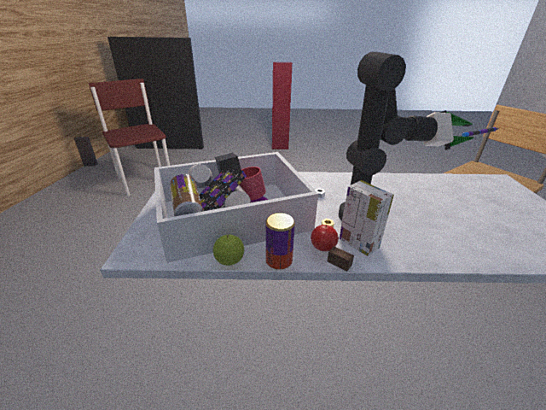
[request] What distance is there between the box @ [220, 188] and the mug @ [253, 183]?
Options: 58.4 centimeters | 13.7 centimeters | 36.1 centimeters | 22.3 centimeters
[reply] 13.7 centimeters
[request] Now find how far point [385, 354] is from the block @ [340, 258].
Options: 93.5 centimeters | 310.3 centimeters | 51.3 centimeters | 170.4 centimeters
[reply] 93.5 centimeters
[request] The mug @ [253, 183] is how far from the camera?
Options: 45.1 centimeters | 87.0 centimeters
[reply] 87.0 centimeters
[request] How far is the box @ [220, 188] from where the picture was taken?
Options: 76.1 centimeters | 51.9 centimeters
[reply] 76.1 centimeters
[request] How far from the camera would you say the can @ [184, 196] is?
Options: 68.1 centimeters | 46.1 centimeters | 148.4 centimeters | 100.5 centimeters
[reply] 68.1 centimeters
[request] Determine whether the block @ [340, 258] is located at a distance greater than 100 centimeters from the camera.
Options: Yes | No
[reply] No
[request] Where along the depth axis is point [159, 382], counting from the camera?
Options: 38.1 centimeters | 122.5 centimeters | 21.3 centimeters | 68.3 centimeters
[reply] 122.5 centimeters
